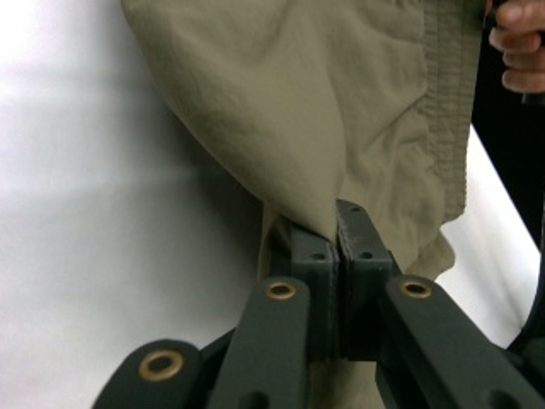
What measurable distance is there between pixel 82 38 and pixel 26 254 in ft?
0.383

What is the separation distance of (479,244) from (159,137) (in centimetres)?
34.4

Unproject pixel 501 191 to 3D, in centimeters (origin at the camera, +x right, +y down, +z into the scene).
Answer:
(30.9, -1.7, 47.8)

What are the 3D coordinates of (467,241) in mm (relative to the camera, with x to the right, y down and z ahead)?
(200, 37, 366)

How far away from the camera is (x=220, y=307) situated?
184 mm

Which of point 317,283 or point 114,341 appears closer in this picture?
point 317,283

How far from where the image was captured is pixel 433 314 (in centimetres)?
6.4

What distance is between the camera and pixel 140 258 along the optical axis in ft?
0.559

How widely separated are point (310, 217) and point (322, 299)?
0.022 metres

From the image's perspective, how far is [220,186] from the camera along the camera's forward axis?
21.2cm

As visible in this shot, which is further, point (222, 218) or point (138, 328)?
point (222, 218)

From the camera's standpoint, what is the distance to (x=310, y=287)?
0.267 feet

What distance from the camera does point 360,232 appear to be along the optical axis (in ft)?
0.308

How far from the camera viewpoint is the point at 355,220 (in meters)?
0.105

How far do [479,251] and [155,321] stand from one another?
342 millimetres

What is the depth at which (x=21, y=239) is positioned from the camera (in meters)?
0.147

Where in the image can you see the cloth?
(309, 109)
